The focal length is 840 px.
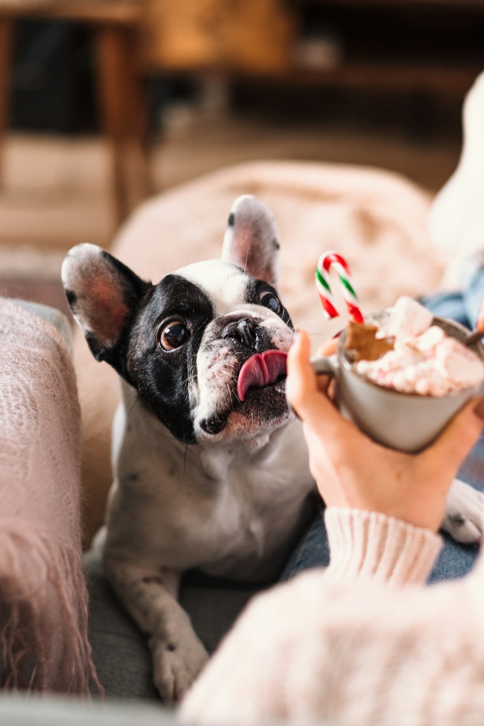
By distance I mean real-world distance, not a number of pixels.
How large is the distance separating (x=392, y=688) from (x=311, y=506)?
54 cm

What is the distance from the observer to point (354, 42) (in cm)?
403

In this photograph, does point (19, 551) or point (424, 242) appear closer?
point (19, 551)

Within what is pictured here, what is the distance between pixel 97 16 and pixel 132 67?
313 mm

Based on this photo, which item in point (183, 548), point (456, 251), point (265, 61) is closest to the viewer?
point (183, 548)

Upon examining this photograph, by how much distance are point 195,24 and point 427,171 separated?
1143 mm

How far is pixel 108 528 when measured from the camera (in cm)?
102

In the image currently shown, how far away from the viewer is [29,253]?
2671 mm

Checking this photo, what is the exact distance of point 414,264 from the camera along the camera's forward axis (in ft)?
5.47

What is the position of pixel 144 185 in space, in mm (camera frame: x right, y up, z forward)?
(-350, 641, 3043)

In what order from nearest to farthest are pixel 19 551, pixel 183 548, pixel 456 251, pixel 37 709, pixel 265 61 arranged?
pixel 37 709, pixel 19 551, pixel 183 548, pixel 456 251, pixel 265 61

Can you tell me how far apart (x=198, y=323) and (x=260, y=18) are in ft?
9.61

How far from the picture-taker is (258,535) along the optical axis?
100 centimetres

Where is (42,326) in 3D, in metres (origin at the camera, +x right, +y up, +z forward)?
(-0.23, 0.04, 0.97)

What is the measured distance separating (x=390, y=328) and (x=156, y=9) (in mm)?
3117

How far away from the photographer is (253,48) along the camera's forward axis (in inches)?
140

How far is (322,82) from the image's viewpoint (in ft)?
12.4

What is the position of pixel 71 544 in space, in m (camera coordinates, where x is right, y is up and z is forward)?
(-0.15, -0.16, 0.74)

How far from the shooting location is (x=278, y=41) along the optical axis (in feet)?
11.8

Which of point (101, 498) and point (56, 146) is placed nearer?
point (101, 498)

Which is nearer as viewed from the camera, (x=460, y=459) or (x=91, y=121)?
(x=460, y=459)

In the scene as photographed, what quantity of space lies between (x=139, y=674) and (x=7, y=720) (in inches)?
17.5

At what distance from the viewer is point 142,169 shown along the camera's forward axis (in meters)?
3.08
